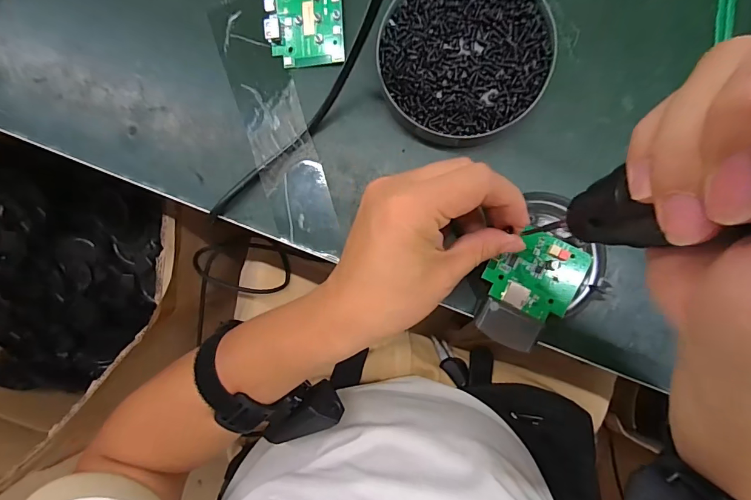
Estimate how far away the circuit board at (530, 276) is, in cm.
27.3
